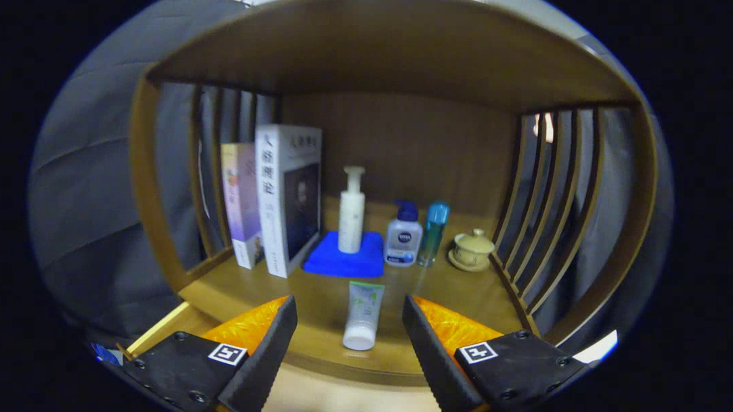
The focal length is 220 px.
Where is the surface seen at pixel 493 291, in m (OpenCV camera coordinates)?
(0.224, 0.166, 0.313)

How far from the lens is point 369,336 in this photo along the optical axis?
0.653ft

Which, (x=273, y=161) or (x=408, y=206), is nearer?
(x=273, y=161)

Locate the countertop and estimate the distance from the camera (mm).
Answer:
(321, 302), 288 mm

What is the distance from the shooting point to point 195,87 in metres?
0.221

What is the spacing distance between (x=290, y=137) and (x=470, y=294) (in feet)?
1.315

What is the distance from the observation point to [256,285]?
1.000 feet

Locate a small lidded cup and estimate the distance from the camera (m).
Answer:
[473, 246], 0.365 m

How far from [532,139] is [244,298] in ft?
1.933

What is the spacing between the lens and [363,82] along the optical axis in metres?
0.343

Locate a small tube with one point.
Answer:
(363, 315)

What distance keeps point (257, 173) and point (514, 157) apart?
473 millimetres

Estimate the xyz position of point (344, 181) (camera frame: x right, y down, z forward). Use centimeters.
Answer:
(-4.8, -6.0, 47.4)

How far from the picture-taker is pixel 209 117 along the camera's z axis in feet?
0.901

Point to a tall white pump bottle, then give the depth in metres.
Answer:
(352, 211), 0.381 metres

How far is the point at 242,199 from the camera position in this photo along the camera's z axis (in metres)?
0.307

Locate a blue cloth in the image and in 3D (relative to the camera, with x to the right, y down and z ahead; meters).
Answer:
[344, 263], at (-0.036, 0.109, 0.355)

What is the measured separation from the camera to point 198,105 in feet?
0.806

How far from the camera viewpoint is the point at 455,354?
67 millimetres

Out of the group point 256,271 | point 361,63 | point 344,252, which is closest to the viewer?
point 361,63

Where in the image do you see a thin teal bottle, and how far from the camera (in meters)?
(434, 233), 0.364 meters

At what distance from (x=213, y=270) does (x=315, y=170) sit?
0.295 m

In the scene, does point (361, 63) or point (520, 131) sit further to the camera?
point (520, 131)
